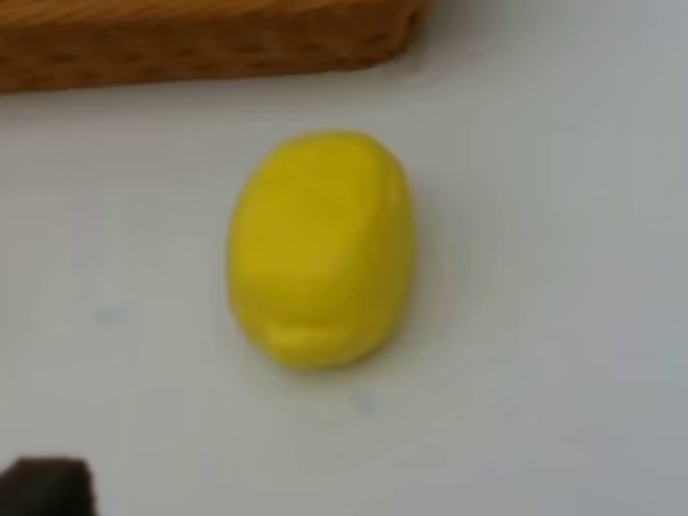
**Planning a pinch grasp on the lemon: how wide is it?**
approx. 6.1 cm

